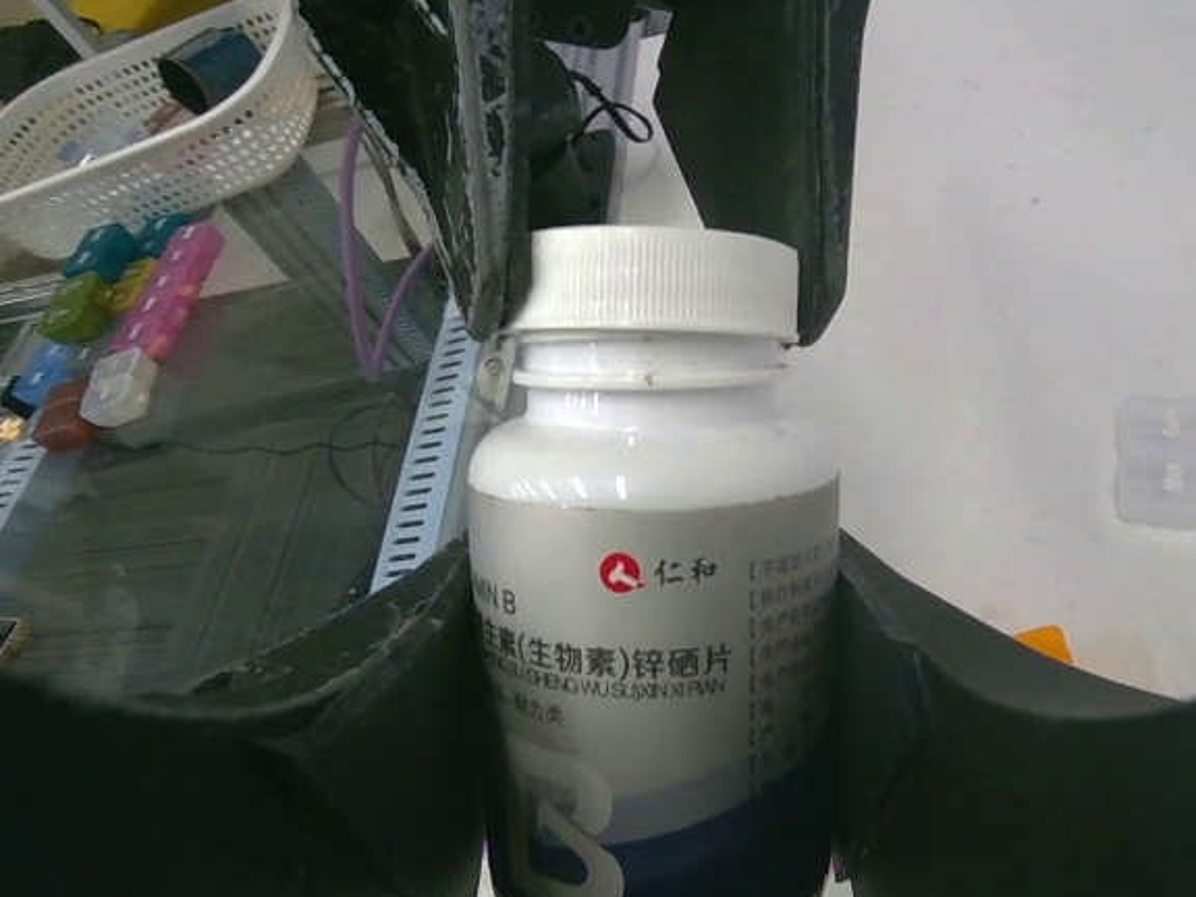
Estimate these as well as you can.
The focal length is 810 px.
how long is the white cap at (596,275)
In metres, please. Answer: 0.034
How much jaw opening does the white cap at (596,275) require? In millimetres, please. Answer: 12
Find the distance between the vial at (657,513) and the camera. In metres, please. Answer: 0.091
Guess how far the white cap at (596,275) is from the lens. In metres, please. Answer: 0.094
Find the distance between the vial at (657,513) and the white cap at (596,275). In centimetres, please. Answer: 2.8
